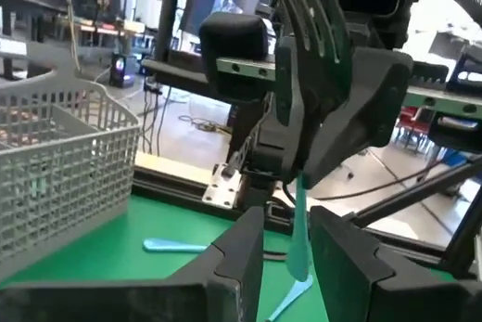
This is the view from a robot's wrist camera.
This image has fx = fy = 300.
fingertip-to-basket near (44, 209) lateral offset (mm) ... left: 229
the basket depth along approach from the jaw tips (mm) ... 169
